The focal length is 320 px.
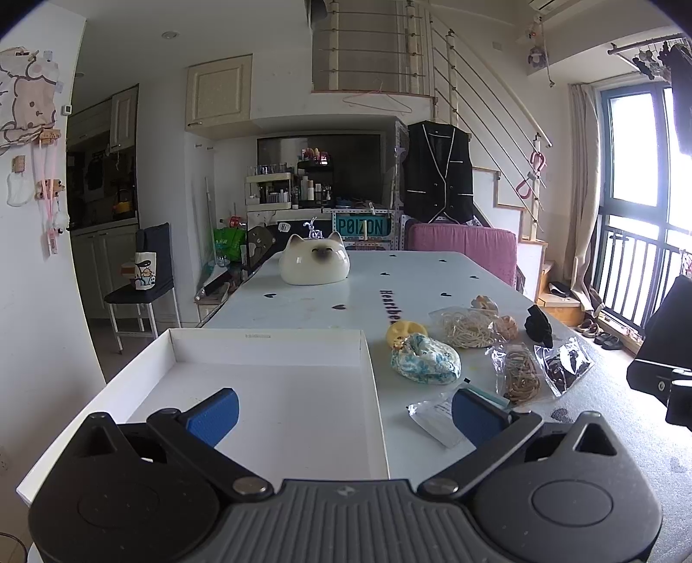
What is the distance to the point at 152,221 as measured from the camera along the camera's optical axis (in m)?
1.968

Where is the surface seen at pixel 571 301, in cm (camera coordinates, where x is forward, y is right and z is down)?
(226.8, 193.9, -12.9)

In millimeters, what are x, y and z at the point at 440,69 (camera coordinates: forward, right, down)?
(1639, 644, -1668)

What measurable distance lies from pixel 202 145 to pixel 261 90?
0.678m

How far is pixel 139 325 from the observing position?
216.5 cm

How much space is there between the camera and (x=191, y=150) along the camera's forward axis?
6.168ft

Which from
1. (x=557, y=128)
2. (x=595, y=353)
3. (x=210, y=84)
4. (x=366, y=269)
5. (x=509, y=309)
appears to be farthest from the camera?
(x=557, y=128)

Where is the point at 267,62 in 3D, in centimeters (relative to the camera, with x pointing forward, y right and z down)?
(157.0, -50.3, -164.6)

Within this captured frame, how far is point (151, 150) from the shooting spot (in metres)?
1.770

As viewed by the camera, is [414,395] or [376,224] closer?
[414,395]

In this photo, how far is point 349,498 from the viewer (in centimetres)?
5.7

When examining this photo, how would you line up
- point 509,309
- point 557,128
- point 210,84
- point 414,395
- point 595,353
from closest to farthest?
point 414,395 → point 595,353 → point 509,309 → point 210,84 → point 557,128

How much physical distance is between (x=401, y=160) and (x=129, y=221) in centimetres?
199.5

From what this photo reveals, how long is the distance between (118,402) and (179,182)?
6.854ft

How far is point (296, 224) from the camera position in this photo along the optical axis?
6.910 ft

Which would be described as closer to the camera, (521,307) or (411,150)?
(521,307)

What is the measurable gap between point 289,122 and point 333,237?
160.1cm

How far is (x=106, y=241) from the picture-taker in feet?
6.552

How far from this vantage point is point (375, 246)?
2.056 m

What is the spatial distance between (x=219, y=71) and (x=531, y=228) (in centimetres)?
247.2

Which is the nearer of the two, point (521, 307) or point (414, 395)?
point (414, 395)

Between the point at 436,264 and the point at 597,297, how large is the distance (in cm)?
234.2

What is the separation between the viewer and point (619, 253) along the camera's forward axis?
1996 millimetres
